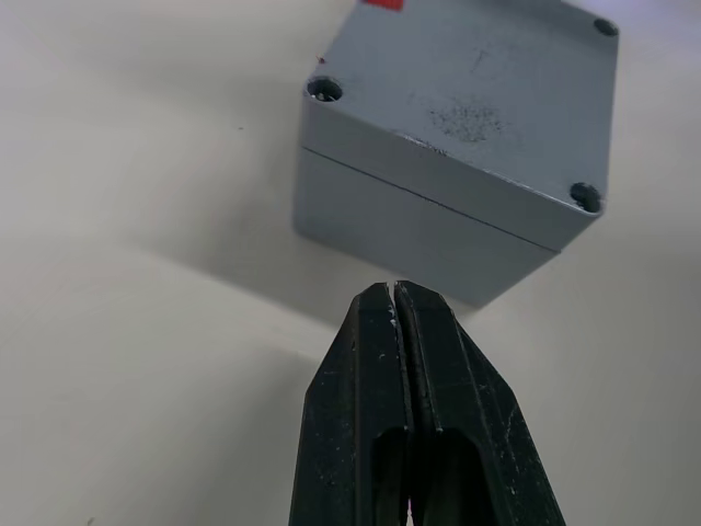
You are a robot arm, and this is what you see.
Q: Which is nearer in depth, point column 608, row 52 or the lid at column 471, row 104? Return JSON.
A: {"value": "lid at column 471, row 104"}
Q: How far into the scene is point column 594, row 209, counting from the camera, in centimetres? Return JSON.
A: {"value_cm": 10.1}
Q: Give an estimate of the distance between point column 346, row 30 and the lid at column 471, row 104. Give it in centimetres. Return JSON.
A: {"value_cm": 4.0}
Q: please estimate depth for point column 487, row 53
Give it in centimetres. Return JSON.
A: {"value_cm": 12.3}
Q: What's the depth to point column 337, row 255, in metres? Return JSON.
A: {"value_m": 0.150}
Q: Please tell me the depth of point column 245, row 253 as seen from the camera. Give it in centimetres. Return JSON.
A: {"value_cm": 14.4}
